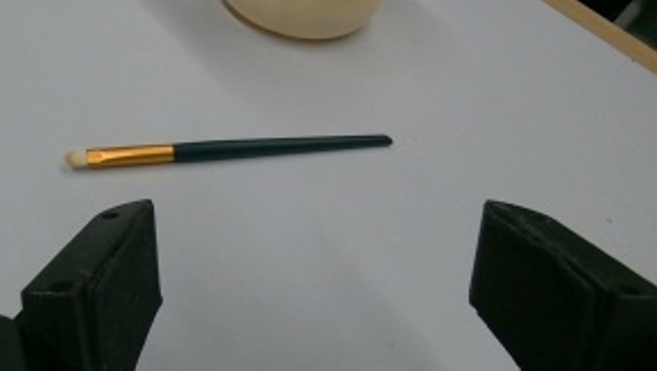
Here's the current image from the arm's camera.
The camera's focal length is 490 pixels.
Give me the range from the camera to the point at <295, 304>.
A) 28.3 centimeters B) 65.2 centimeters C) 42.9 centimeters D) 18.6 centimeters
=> D)
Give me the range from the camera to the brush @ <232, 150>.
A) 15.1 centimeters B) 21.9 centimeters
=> B)
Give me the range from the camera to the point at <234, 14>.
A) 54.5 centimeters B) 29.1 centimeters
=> B)
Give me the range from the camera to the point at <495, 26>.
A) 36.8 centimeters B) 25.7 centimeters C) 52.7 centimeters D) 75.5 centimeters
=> A)
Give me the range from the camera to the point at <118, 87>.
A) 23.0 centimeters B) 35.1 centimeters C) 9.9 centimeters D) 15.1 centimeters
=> A)
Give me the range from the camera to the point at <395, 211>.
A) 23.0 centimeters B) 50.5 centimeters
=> A)
